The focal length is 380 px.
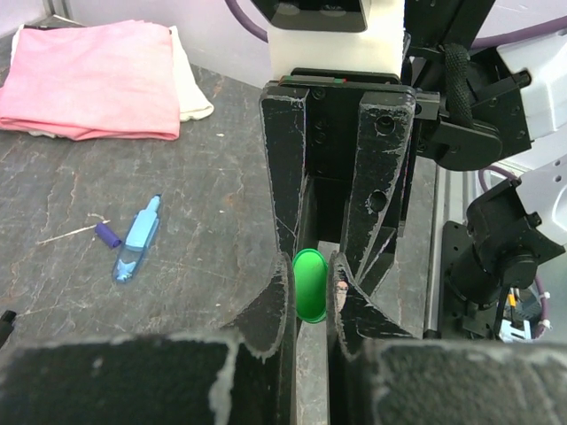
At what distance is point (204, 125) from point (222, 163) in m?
0.08

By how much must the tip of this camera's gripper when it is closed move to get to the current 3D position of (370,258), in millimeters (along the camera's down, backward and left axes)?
(3, -27, -28)

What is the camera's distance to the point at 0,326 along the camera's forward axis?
342 mm

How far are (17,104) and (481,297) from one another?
1.937 ft

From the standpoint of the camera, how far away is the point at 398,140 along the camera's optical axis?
15.2 centimetres

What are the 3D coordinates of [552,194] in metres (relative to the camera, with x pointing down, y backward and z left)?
(-0.016, -0.317, -0.239)

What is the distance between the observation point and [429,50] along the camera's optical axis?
21.4cm

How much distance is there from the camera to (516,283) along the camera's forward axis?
36.4 centimetres

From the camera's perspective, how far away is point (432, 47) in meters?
0.21

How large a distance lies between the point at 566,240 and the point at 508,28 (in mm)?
338

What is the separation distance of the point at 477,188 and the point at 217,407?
64.6 centimetres

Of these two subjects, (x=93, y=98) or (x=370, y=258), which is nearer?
(x=370, y=258)

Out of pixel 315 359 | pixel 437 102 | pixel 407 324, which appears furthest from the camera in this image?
pixel 407 324

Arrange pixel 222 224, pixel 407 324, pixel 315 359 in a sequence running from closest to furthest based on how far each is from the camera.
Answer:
1. pixel 315 359
2. pixel 407 324
3. pixel 222 224

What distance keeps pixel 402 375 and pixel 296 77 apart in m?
0.16

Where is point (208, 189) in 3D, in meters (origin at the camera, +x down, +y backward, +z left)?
(-0.030, -0.495, 0.093)

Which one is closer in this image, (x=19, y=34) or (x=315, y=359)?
(x=315, y=359)

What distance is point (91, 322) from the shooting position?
14.39 inches

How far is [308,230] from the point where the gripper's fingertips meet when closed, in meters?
0.04

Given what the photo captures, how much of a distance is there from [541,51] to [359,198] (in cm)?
17.5

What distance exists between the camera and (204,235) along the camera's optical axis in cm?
44.8

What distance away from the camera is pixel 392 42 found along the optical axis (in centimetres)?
15.6

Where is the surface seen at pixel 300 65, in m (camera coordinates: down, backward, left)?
(-0.067, -0.174, -0.008)

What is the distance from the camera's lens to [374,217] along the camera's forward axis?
0.538 ft

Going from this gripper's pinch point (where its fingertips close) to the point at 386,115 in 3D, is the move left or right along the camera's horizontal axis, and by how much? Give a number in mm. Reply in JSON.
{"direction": "right", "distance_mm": 29}

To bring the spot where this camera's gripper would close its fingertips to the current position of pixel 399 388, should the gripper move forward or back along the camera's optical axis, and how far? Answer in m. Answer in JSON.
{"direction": "back", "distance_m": 0.118}

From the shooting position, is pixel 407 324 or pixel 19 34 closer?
pixel 407 324
